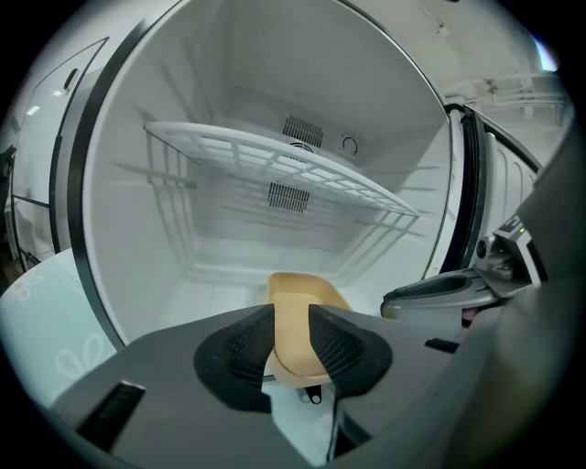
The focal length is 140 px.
The difference in camera distance, point (311, 262) minus point (367, 236), is 6.4 centimeters.
From the lens, point (206, 298) is about 21.6 centimeters away.
From the viewpoint of this photo, point (232, 268) is 28.4 centimeters away.
Point (239, 181) has a depth from the camera of 23.3 centimeters.
The 3D distance between point (311, 262) and point (206, 298) comes to 24.6 centimeters.
Point (223, 223) has a depth from the camera of 25.2 centimeters.
From point (223, 223) to point (232, 268) it is 10.3 centimeters.
